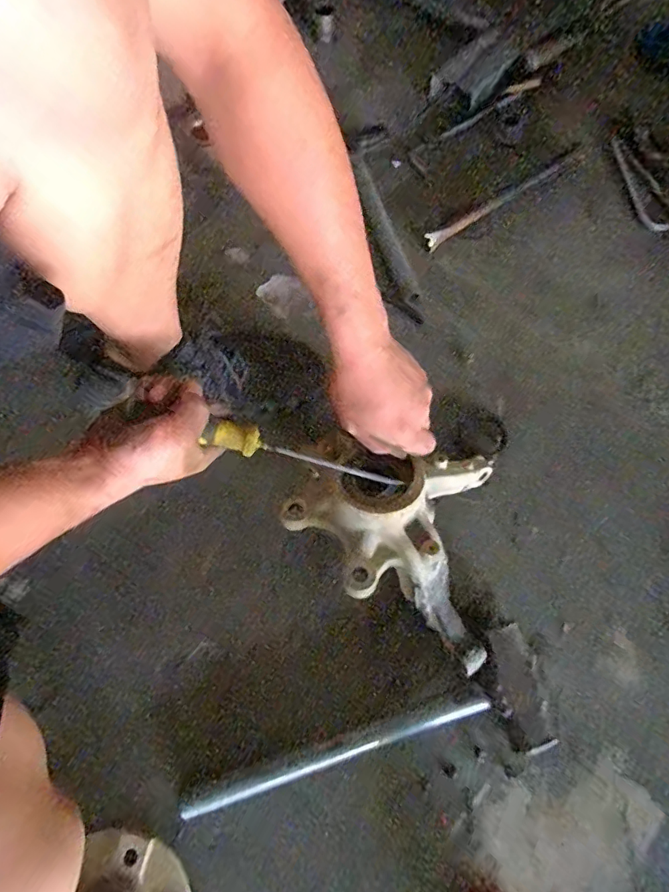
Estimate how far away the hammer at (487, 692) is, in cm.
49.0
